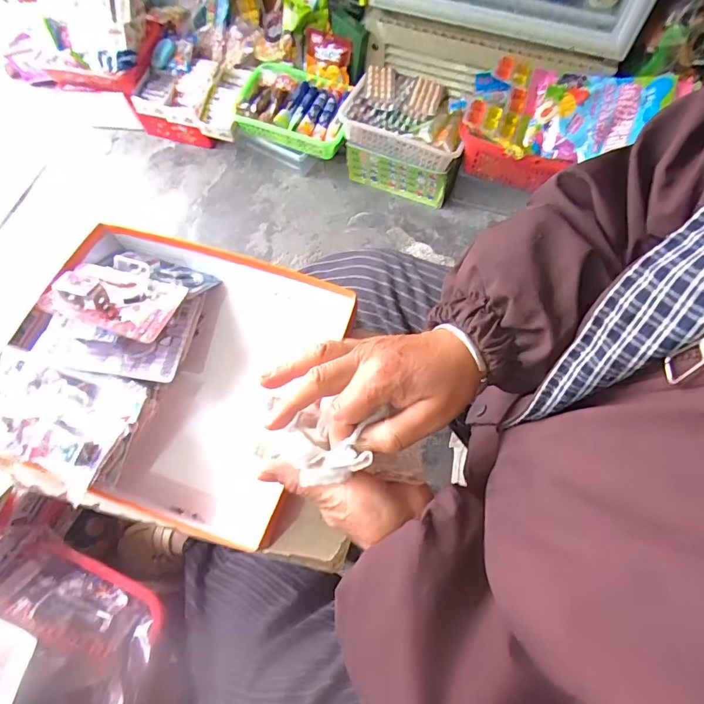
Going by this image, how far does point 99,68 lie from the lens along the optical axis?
0.997m

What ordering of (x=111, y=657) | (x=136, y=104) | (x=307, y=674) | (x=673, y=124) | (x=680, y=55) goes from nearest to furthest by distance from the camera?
(x=673, y=124) < (x=307, y=674) < (x=111, y=657) < (x=680, y=55) < (x=136, y=104)

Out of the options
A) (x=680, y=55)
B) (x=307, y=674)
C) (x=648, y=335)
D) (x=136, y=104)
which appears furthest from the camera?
(x=136, y=104)

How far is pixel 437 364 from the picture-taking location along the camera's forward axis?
297 mm

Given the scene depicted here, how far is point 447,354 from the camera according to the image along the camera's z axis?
30.4 cm

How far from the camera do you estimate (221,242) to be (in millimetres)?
1045

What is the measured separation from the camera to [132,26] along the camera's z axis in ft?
3.248

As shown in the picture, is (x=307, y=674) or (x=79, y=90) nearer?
(x=307, y=674)

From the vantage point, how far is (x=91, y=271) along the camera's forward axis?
455mm

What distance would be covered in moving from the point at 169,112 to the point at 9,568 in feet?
3.171

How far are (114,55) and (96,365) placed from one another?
2.942 ft

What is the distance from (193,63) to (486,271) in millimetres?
1073

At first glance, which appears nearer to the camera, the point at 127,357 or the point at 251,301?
the point at 127,357

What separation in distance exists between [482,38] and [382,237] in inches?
16.79

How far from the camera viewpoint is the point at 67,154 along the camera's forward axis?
119.2 cm

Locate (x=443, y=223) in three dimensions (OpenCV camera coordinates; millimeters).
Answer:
(213, -301, 1047)

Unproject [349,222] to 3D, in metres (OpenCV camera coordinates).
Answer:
(-0.005, -0.303, 1.047)

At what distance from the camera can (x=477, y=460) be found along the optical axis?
0.402 metres

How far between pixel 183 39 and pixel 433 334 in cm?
113.0

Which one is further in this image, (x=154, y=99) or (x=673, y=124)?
(x=154, y=99)

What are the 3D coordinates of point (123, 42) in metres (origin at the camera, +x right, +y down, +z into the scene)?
(-0.490, -0.663, 0.962)

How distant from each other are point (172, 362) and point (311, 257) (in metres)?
0.627

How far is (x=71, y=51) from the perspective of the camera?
3.273ft
